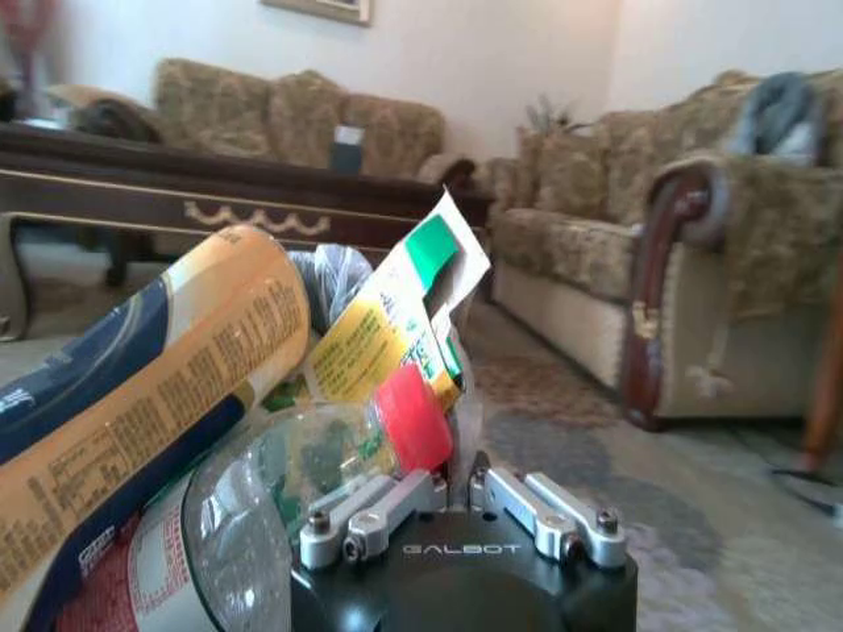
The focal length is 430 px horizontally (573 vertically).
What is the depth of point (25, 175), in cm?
132.7
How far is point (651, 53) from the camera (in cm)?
343.3
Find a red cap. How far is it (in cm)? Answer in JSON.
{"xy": [411, 411], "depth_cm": 15.9}
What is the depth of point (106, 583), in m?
0.154
